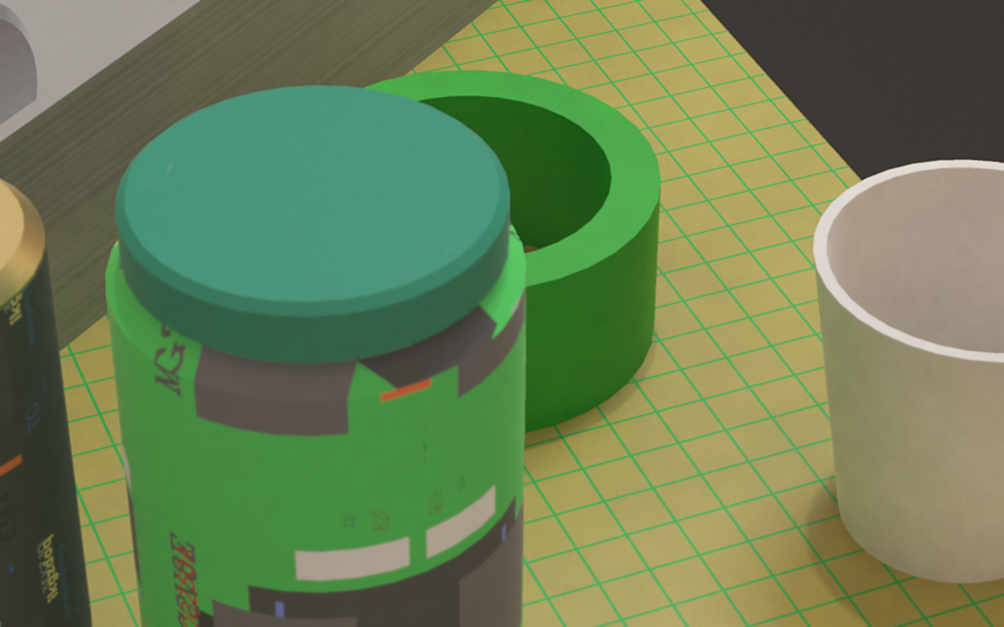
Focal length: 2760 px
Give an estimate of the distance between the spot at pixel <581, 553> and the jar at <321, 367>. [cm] 17.0 cm
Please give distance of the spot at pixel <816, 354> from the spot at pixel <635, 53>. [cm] 15.7 cm
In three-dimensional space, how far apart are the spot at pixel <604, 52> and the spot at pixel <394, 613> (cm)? 33.5 cm
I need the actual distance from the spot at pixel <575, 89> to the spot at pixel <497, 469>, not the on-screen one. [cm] 21.6 cm
